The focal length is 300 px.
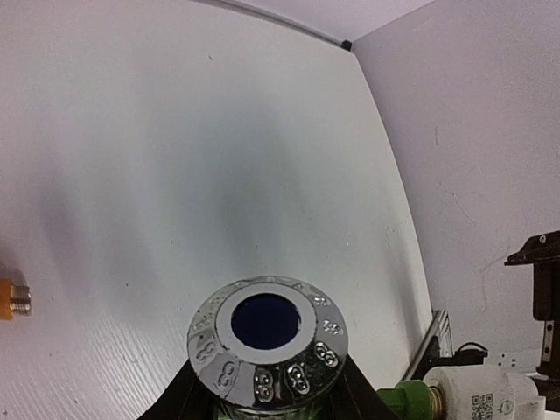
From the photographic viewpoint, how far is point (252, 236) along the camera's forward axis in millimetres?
311

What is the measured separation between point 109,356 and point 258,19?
47.9 cm

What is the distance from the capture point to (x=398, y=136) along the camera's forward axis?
26.32 inches

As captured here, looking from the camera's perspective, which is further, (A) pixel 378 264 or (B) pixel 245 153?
(A) pixel 378 264

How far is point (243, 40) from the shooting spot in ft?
1.23

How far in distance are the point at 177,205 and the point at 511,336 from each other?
2.753ft

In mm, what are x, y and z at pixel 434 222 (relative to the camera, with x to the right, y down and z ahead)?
(396, 44, 655)

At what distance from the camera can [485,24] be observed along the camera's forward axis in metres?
0.46

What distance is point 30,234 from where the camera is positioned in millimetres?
163

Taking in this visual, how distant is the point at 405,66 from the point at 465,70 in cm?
14.6

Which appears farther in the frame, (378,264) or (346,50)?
(346,50)

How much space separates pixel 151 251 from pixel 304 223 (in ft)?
0.66

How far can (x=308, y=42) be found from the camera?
1.653 feet

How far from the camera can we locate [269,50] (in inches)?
16.07

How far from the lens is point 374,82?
67.3 cm

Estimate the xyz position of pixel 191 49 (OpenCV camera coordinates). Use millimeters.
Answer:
(-94, -180, 305)

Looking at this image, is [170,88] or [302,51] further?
[302,51]

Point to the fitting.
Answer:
[477,395]
